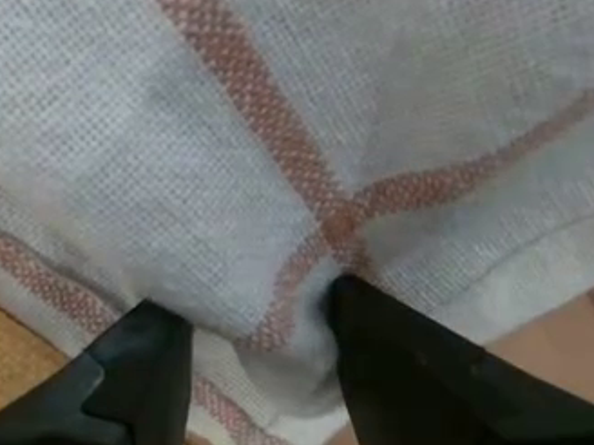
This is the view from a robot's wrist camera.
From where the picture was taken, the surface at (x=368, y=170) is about 10 cm away.
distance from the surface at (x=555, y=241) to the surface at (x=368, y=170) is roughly 4 cm
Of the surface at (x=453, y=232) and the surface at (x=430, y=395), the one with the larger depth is the surface at (x=453, y=232).
